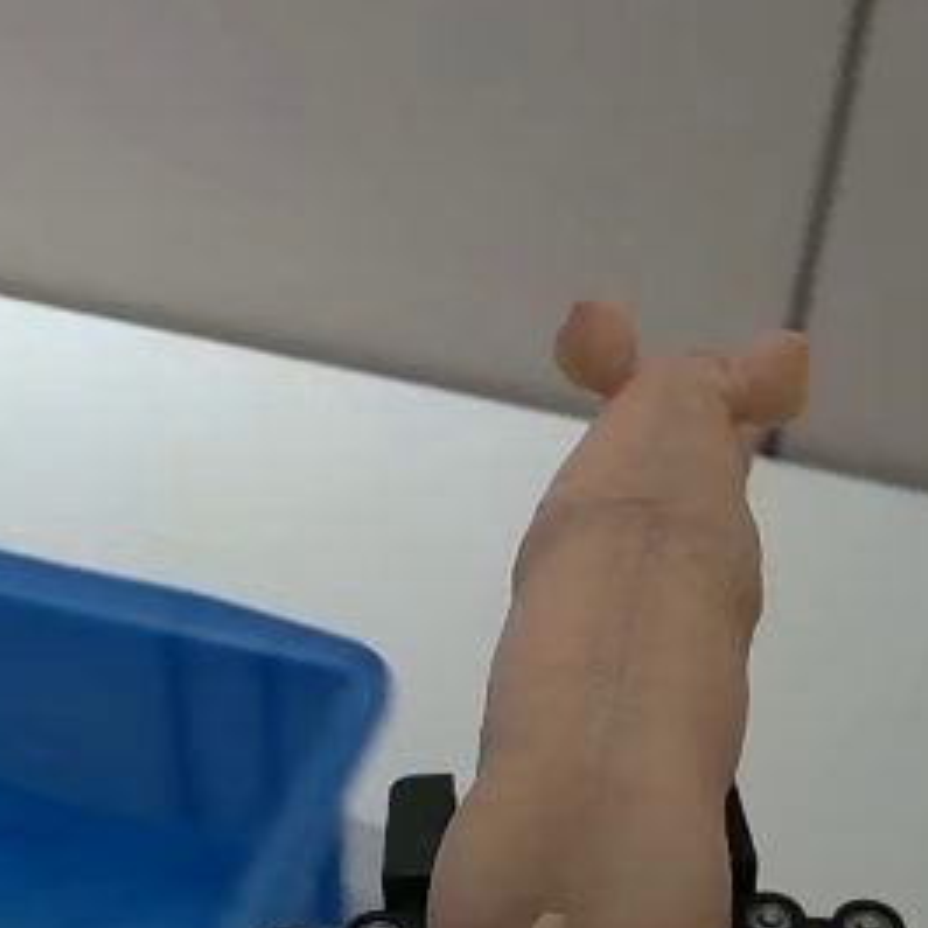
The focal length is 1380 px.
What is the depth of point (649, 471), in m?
0.163
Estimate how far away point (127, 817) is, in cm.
34.9
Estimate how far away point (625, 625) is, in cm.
15.0
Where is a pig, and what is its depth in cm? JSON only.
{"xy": [635, 646], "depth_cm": 14.9}
